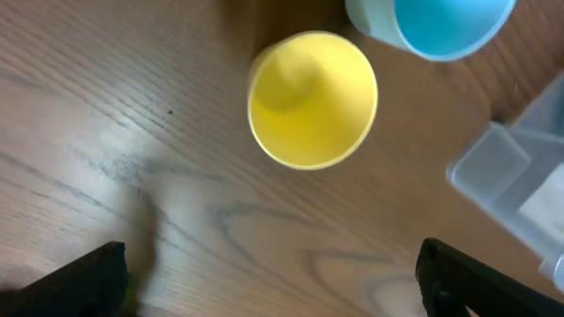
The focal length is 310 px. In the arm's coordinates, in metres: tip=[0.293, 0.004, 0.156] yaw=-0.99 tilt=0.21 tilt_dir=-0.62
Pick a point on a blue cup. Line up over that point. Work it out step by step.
Blue cup: pixel (437, 17)
Going straight down, the gripper lands at: (224, 113)
Offset right in the picture: about 0.142 m
Offset up in the picture: about 0.074 m
Picture right, in the arm's axes = (cos(yaw), sin(yaw)) = (cos(-0.99), sin(-0.99)) = (0.549, -0.836)
Picture up, in the arm's axes = (-sin(yaw), cos(yaw)) = (0.836, 0.549)
Move = offset right * picture right + offset up * picture up = 0.142 * (0.549, -0.836) + 0.074 * (0.836, 0.549) = (0.140, -0.078) m
Target = tip + move = (0.293, 0.004) + (0.140, -0.078) = (0.433, -0.074) m
Length of the move = sqrt(0.140^2 + (-0.078)^2) = 0.160 m
Lined up already (within 0.02 m)? 0.160 >= 0.02, so no
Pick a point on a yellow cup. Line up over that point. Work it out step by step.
Yellow cup: pixel (312, 101)
Going straight down, the gripper lands at: (224, 113)
Offset right in the picture: about 0.069 m
Offset up in the picture: about 0.012 m
Picture right, in the arm's axes = (cos(yaw), sin(yaw)) = (cos(-0.99), sin(-0.99)) = (0.549, -0.836)
Picture up, in the arm's axes = (-sin(yaw), cos(yaw)) = (0.836, 0.549)
Move = offset right * picture right + offset up * picture up = 0.069 * (0.549, -0.836) + 0.012 * (0.836, 0.549) = (0.048, -0.051) m
Target = tip + move = (0.293, 0.004) + (0.048, -0.051) = (0.341, -0.047) m
Length of the move = sqrt(0.048^2 + (-0.051)^2) = 0.070 m
Lined up already (within 0.02 m)? 0.070 >= 0.02, so no
